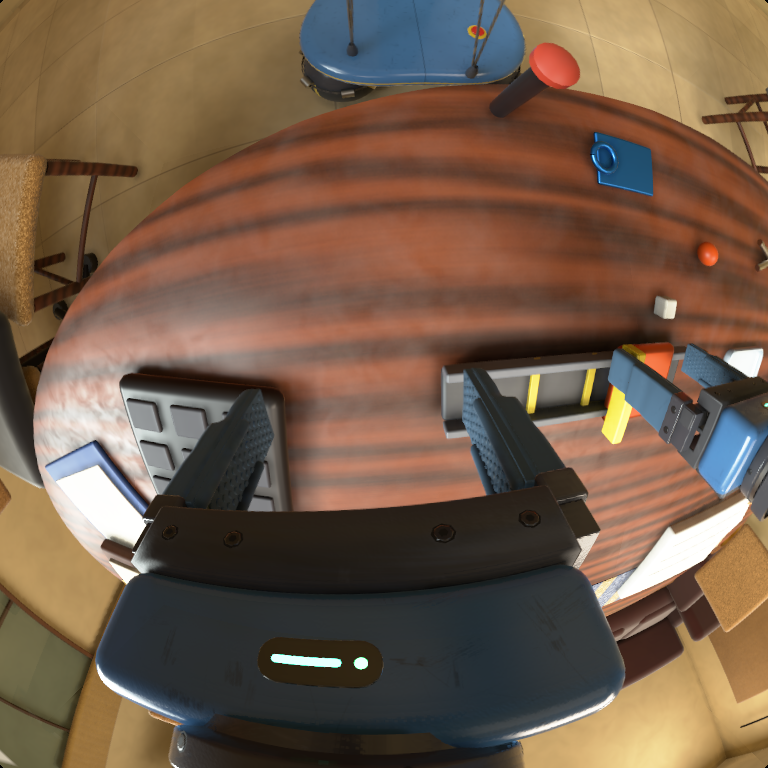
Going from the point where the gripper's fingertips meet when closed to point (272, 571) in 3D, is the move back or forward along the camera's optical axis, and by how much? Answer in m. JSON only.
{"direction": "back", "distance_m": 0.102}

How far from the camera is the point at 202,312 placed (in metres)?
0.239

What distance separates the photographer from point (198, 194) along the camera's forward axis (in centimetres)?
20.1

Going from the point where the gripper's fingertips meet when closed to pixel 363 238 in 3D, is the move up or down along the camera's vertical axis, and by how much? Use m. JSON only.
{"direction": "up", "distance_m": 0.115}

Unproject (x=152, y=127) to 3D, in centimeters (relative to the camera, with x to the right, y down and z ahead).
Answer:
(-81.4, -90.2, 68.1)

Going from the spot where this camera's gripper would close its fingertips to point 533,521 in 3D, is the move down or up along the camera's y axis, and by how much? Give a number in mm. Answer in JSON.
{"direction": "down", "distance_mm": 17}

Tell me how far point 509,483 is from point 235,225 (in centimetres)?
24.3

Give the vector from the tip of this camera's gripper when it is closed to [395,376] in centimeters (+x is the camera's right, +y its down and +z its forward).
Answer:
(2.0, -1.6, 11.9)

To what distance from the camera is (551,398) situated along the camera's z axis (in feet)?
0.880

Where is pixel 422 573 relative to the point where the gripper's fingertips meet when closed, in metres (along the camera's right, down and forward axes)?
(0.017, 0.023, -0.103)

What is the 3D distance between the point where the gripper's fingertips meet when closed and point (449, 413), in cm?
13.6

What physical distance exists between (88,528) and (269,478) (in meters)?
0.525

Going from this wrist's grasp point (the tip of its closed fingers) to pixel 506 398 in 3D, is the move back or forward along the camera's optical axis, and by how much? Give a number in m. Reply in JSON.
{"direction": "back", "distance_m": 0.036}

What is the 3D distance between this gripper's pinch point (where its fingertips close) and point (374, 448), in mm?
163

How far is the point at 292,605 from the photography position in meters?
0.044

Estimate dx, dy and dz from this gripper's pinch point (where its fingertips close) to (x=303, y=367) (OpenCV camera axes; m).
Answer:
(-0.057, -0.024, 0.113)

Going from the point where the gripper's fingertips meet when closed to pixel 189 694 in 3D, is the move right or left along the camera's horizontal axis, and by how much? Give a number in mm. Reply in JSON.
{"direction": "left", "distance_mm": 20}

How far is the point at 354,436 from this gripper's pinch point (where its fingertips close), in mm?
153

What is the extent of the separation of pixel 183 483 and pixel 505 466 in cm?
10.0

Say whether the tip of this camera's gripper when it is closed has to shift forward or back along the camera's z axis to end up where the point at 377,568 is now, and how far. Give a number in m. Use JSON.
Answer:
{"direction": "back", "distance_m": 0.101}
